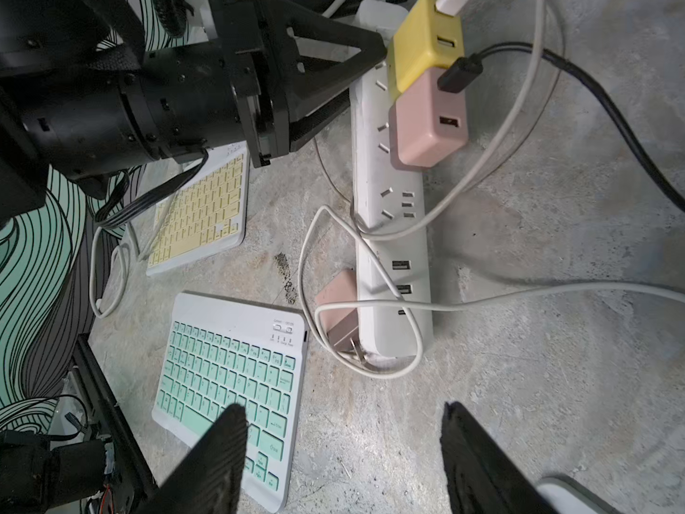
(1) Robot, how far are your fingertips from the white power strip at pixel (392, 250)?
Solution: About 11.8 centimetres straight-line.
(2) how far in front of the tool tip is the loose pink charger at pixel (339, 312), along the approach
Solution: About 12.3 centimetres along the axis.
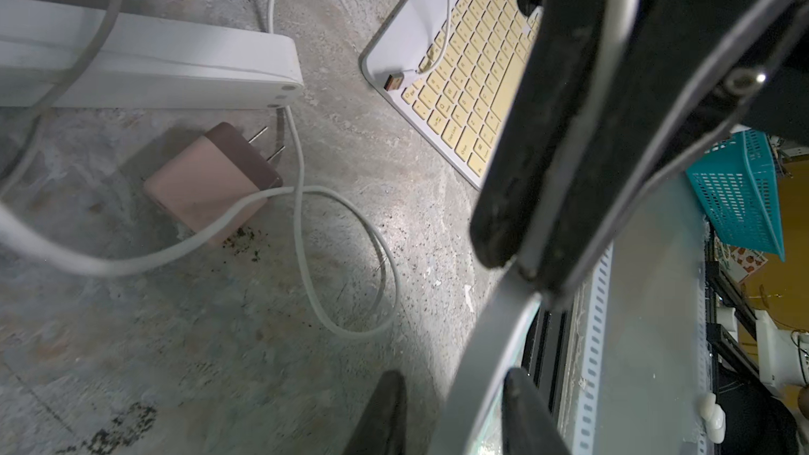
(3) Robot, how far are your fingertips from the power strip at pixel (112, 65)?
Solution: About 16.6 centimetres straight-line.
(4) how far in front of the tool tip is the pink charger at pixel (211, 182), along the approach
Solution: About 9.1 centimetres along the axis.
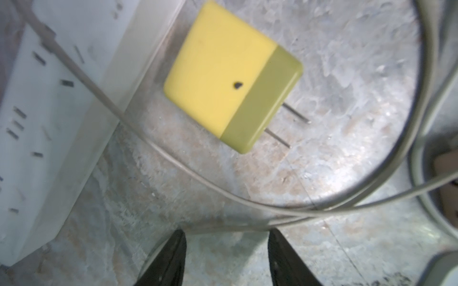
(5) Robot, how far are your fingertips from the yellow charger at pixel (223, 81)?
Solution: About 8.1 centimetres straight-line.
